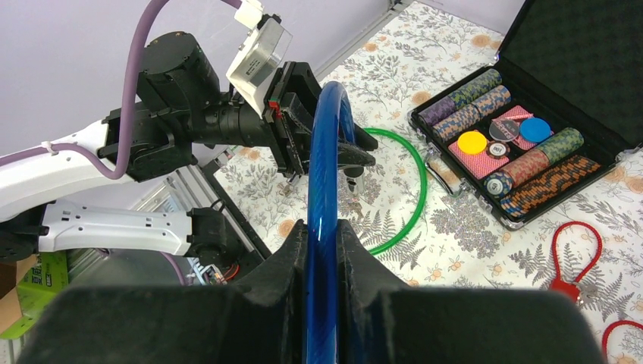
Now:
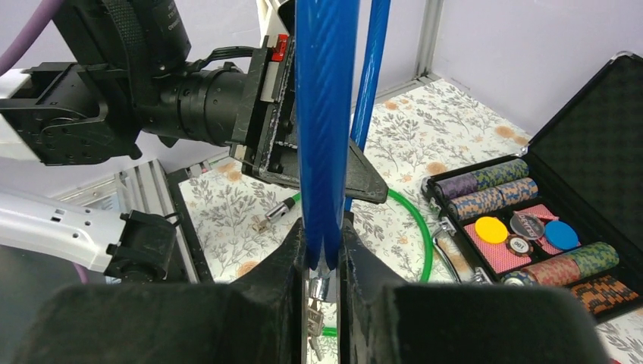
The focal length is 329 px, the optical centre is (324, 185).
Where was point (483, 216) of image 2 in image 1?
[464, 132]
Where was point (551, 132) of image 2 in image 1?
[516, 34]
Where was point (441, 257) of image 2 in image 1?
[434, 177]
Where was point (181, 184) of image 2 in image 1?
[215, 174]
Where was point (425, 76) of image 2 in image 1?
[399, 2]
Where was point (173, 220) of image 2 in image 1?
[219, 205]
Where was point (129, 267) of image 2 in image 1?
[201, 249]
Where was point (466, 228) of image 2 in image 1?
[450, 147]
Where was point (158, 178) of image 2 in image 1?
[196, 174]
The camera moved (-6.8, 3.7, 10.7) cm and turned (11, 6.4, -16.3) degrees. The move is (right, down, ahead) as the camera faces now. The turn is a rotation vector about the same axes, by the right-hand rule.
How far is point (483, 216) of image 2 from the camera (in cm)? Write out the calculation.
Same point in image 1: (464, 132)
Lens distortion: small
Without the rotation = (464, 132) rotated by (-11, -6.4, 16.3) degrees = (423, 230)
Parallax in x = 423 − 483 = -60 px
Pixels from centre = 423 − 324 = 99 px
Depth = (focal length × move right − pixels from centre × move ahead) / parallax = (329 × (-6.8) − 99 × 10.7) / (-60) = (-2237.2 − 1059.3) / (-60) = -3296.5 / (-60) = 54.9 cm
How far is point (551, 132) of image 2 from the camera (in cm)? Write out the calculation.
Same point in image 1: (516, 34)
Lens distortion: small
Without the rotation = (516, 34) rotated by (-11, -6.4, 16.3) degrees = (484, 158)
Parallax in x = 484 − 551 = -67 px
Pixels from centre = 484 − 324 = 160 px
Depth = (focal length × move right − pixels from centre × move ahead) / parallax = (329 × (-6.8) − 160 × 10.7) / (-67) = (-2237.2 − 1712) / (-67) = -3949.2 / (-67) = 58.9 cm
